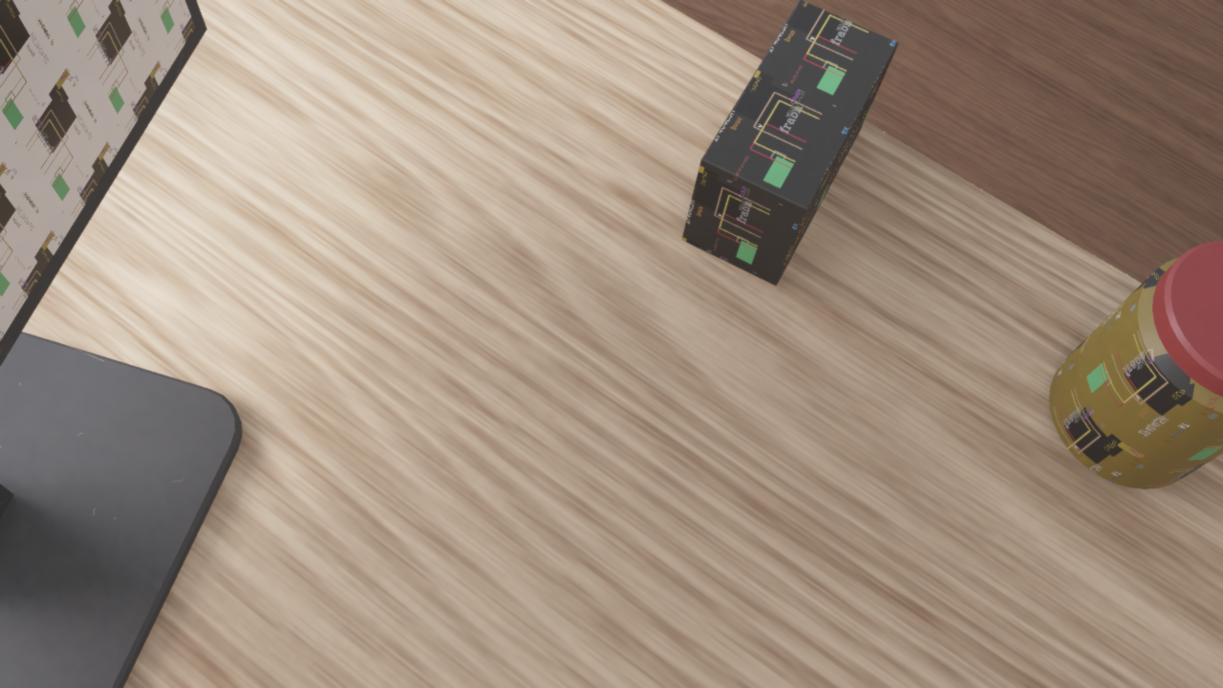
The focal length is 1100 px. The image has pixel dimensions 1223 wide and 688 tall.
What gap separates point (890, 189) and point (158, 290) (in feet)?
1.426

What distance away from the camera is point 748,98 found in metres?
0.600

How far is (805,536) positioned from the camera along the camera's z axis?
1.893ft

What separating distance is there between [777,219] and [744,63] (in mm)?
171

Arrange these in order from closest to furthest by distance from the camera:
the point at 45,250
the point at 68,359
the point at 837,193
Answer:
1. the point at 45,250
2. the point at 68,359
3. the point at 837,193

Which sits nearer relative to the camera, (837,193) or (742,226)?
(742,226)

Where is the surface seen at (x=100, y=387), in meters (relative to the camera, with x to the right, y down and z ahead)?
(-0.266, 0.023, 0.575)

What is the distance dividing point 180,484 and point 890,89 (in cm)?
132.9

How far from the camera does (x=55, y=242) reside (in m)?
0.503

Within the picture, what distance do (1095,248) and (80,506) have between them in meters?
1.378

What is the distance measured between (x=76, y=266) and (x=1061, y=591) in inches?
22.12

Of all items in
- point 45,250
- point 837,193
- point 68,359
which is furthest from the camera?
point 837,193

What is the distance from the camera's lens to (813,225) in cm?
66.4

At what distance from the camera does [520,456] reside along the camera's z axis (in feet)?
1.921

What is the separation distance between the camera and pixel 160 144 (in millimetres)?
657

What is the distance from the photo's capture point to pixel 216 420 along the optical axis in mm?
572

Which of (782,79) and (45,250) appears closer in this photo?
(45,250)

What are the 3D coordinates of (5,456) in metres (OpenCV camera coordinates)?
(-0.305, 0.057, 0.556)

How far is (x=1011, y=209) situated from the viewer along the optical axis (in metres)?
0.680

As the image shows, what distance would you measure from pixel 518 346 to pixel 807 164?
186 mm

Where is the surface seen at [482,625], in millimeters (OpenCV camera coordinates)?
(-63, 139, 545)

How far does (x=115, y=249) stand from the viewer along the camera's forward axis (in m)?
0.623

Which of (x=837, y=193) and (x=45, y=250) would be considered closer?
(x=45, y=250)
